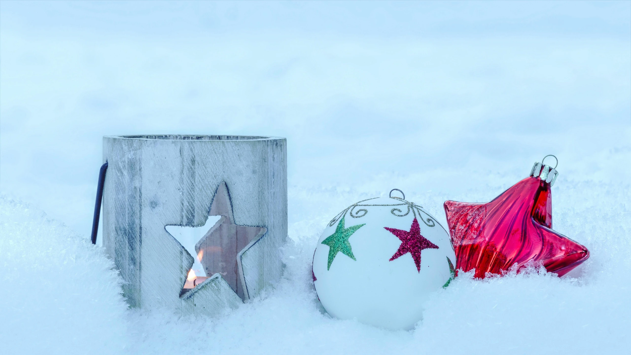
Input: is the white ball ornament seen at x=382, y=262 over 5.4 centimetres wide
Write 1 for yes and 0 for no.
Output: 1
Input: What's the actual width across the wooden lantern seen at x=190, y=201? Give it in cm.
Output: Approx. 10.2 centimetres
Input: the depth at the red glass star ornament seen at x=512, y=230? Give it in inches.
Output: Approx. 19.7 inches
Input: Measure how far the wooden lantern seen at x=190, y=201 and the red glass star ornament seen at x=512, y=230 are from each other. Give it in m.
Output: Approx. 0.187 metres
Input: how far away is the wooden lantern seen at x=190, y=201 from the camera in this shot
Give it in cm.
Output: Approx. 47.3 centimetres
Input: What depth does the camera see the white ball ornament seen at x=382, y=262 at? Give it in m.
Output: Approx. 0.455 metres
